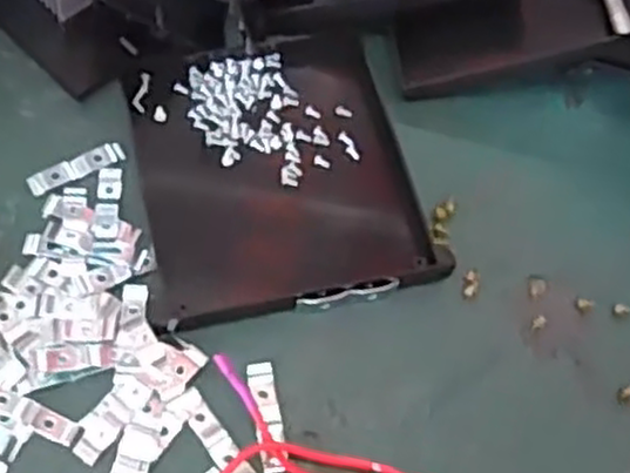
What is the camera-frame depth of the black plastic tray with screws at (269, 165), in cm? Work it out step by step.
Edges: (149, 318), (453, 259)
True size across the view ≈ 15.3 cm
Size in the image = √((453 − 149)² + (318 − 259)²) = 310 px
Focal length ≈ 880 px
Depth = focal length × true size / size in the image = 880 × 15.3 / 310 = 43.4 cm
